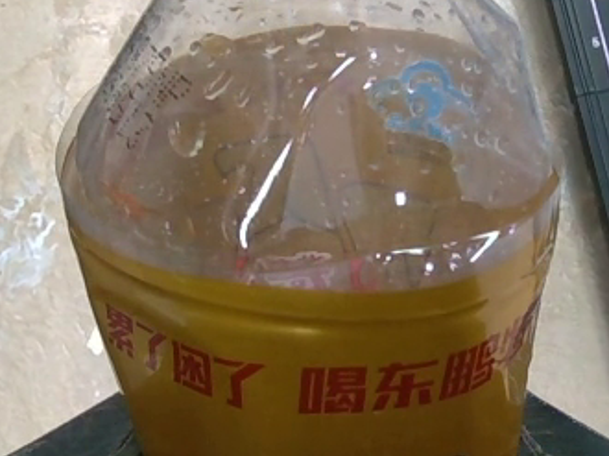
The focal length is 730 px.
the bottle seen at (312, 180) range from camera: 6.6cm
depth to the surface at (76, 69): 29.4cm
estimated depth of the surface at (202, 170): 6.9cm
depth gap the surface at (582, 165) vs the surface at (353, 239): 21.5cm
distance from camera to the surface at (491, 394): 7.4cm
